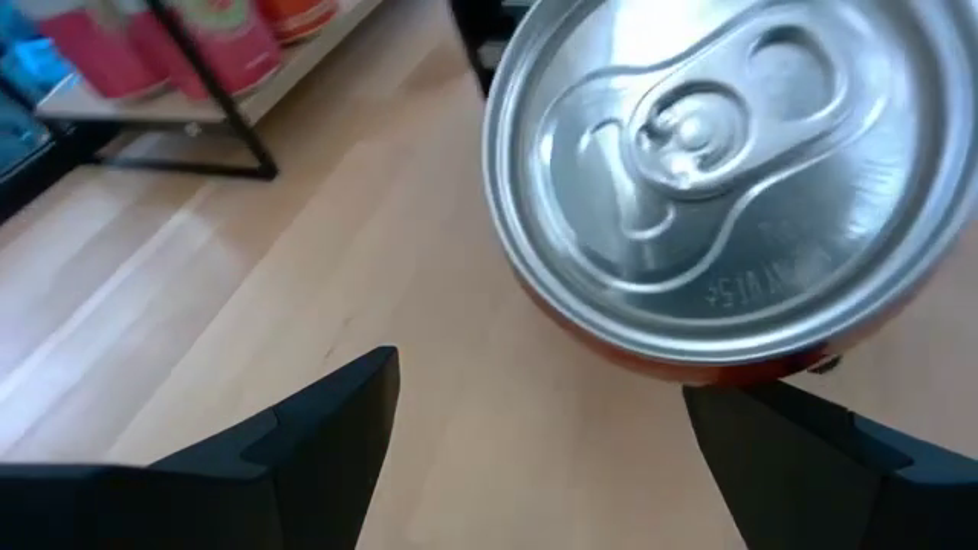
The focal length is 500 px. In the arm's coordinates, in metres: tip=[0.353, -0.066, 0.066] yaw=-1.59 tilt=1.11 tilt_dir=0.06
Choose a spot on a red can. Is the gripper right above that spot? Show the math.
Red can: at (83, 23)
Spot straight below the gripper: (560, 488)
Offset right in the image ~ -0.245 m
Offset up in the image ~ 0.241 m
Image right, in the arm's axes = (cos(yaw), sin(yaw)) = (cos(-1.59), sin(-1.59)) = (-0.019, -1.000)
Image up, in the arm's axes = (-sin(yaw), cos(yaw)) = (1.000, -0.019)
Move = offset right * image right + offset up * image up = -0.245 * (-0.019, -1.000) + 0.241 * (1.000, -0.019) = (0.246, 0.240) m
Target = tip + move = (0.353, -0.066) + (0.246, 0.240) = (0.599, 0.174) m
Distance to move = sqrt(0.246**2 + 0.240**2) = 0.344 m
Lined up (within 0.02 m)? 0.344 >= 0.02, so no
